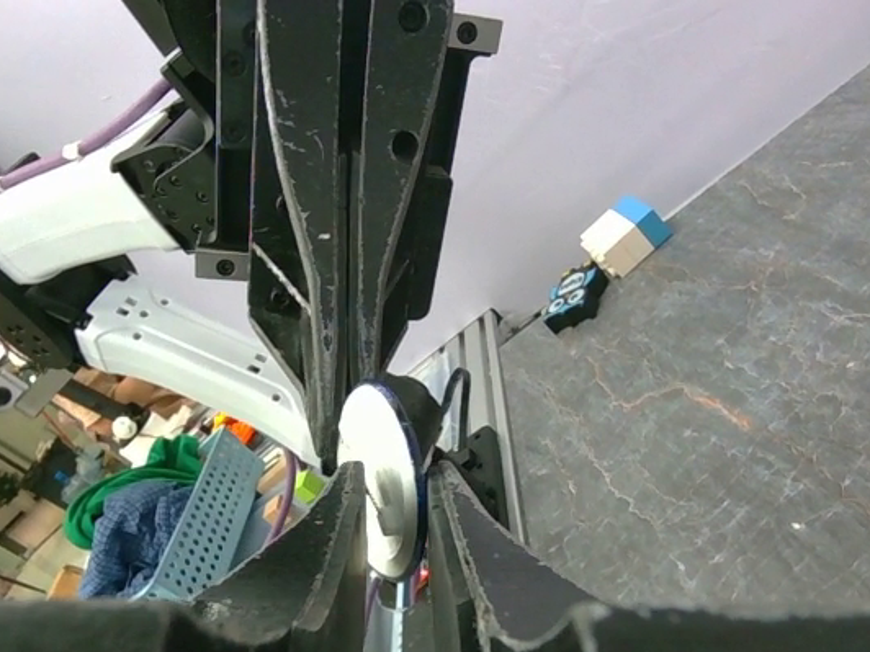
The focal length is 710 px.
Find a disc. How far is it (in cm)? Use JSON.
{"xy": [376, 445], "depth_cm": 15.0}
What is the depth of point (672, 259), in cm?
59.9
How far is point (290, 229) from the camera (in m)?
0.212
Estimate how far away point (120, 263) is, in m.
0.516
